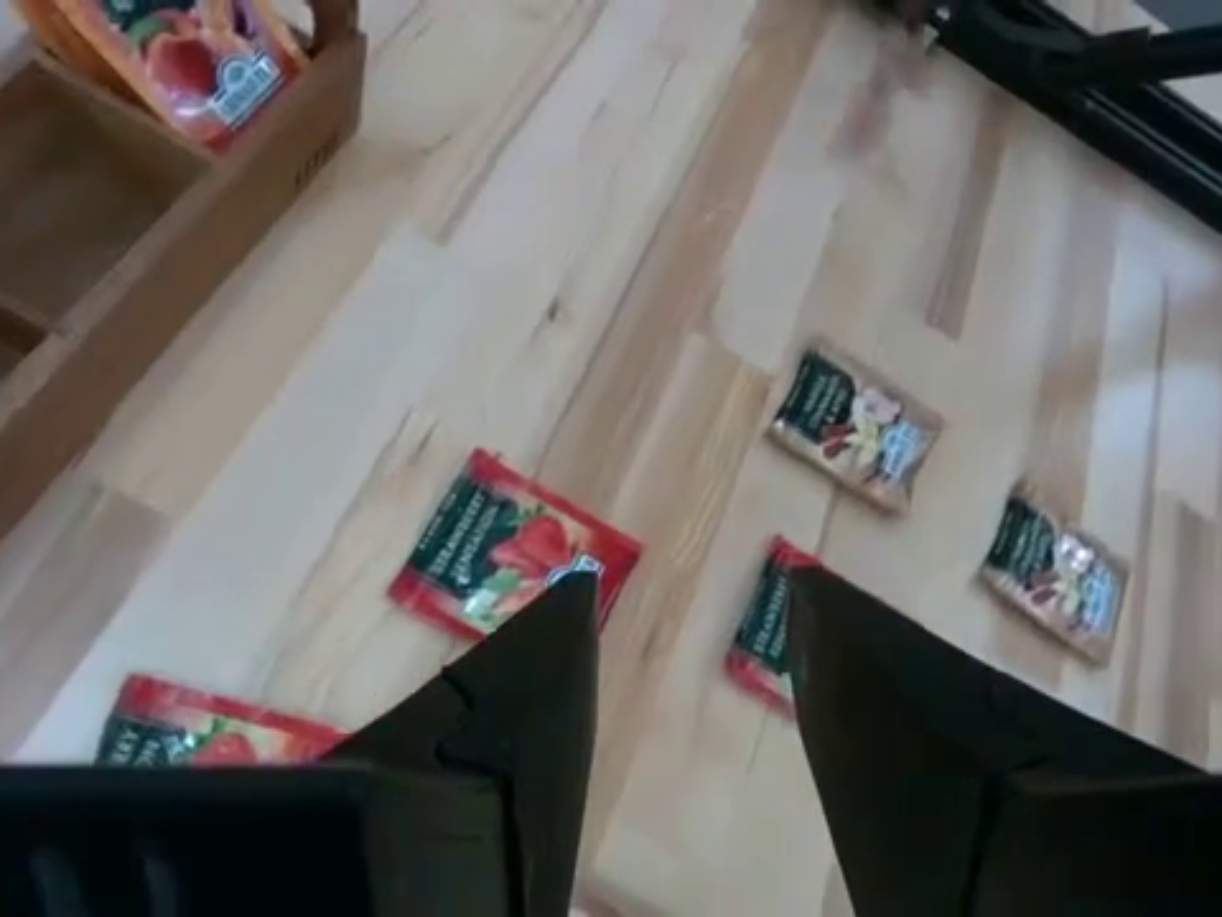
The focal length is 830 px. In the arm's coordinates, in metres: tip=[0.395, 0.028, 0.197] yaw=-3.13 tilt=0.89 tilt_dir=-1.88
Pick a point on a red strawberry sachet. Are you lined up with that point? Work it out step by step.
Red strawberry sachet: at (507, 536)
Going straight down, the gripper lands at: (444, 782)
Gap right in the image ≈ 0.014 m
Gap up in the image ≈ 0.085 m
Image right, in the arm's axes = (cos(yaw), sin(yaw)) = (cos(-3.13), sin(-3.13)) = (-1.000, -0.012)
Image up, in the arm's axes = (-sin(yaw), cos(yaw)) = (0.012, -1.000)
Move = gap right × image right + gap up × image up = 0.014 × (-1.000, -0.012) + 0.085 × (0.012, -1.000) = (-0.013, -0.085) m
New position = tip + move = (0.395, 0.028) + (-0.013, -0.085) = (0.382, -0.057) m
Distance to move = √((-0.013)² + (-0.085)²) = 0.086 m
Lined up (within 0.02 m)? 0.086 ≥ 0.02, so no
